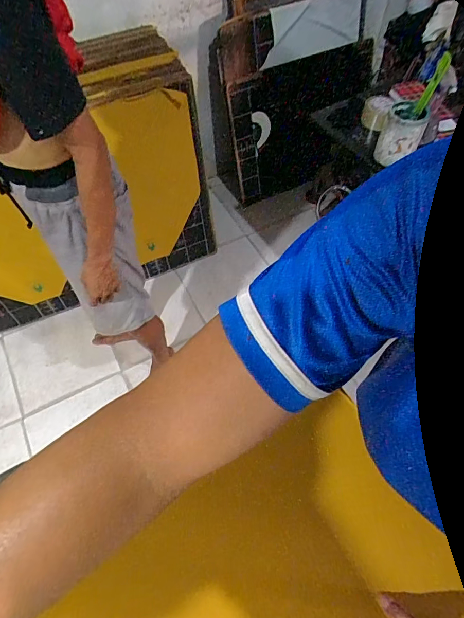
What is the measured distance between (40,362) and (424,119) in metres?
1.637

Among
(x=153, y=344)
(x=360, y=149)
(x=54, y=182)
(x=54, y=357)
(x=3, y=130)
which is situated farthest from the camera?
(x=54, y=357)

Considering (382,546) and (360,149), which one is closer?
(382,546)

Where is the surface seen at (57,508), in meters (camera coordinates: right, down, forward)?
(-0.096, 0.111, 0.216)

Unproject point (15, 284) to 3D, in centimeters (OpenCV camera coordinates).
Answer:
(-88.5, -10.2, 159.7)

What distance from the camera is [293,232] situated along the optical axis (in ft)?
6.845

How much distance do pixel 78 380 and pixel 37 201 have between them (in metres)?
0.985

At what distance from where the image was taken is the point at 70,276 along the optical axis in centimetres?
100.7

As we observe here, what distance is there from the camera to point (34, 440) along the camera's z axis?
1.481 m

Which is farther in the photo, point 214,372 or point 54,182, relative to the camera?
point 54,182

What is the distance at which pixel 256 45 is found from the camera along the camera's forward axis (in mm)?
1649

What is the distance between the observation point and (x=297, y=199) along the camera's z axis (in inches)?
84.13

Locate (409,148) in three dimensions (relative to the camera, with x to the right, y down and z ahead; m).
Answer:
(0.448, -0.407, 0.987)

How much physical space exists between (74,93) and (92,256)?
326 mm

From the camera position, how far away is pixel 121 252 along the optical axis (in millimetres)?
979

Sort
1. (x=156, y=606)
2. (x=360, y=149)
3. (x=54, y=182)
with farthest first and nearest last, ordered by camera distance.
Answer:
(x=360, y=149)
(x=54, y=182)
(x=156, y=606)

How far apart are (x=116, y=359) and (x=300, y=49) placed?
1595 millimetres

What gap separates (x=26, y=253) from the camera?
1.516 metres

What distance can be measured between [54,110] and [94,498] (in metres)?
0.703

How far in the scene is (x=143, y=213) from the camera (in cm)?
168.0

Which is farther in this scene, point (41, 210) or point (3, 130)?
point (41, 210)

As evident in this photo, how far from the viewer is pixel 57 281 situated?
1672mm

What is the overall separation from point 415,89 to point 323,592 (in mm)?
1371
